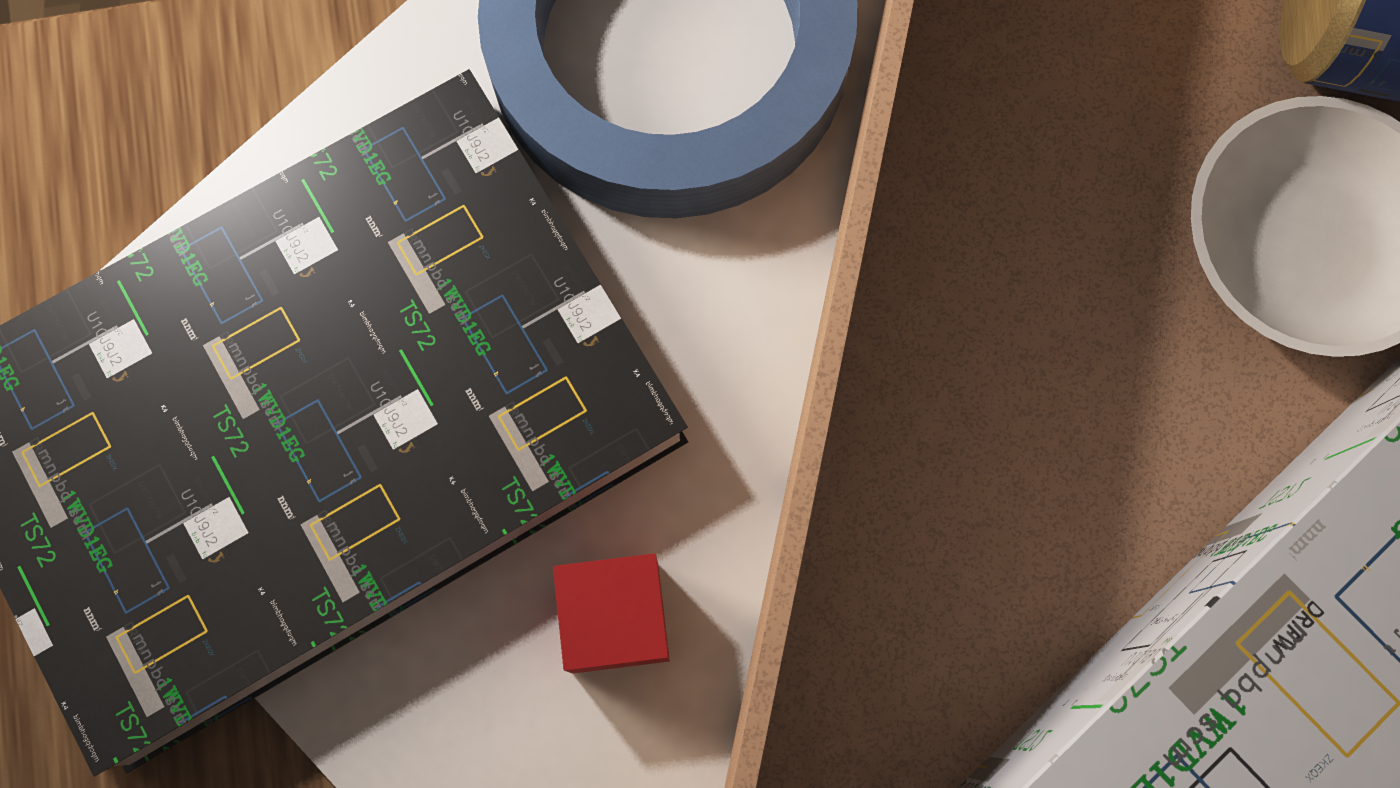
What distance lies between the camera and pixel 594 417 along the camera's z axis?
40.1 centimetres

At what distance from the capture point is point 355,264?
0.410m

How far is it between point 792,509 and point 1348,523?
0.424ft

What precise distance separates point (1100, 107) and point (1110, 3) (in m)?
0.034

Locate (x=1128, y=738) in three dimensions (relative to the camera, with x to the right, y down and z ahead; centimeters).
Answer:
(9.7, 7.8, 33.5)

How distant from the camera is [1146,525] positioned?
1.359 feet

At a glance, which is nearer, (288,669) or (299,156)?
(288,669)

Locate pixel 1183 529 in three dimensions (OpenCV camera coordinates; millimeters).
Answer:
(135, 38, 414)

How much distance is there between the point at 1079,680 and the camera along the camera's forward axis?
39.0 centimetres

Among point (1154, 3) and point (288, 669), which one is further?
point (1154, 3)

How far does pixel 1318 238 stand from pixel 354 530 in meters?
0.284

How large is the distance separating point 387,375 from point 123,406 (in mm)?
72

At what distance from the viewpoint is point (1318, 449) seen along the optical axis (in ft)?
1.313

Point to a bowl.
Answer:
(1306, 224)

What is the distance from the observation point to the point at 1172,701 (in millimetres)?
336

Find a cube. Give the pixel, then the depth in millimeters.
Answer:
(610, 613), 385 millimeters

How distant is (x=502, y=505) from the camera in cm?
39.6

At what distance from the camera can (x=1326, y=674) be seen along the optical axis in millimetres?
338

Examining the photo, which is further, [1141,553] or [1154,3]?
[1154,3]
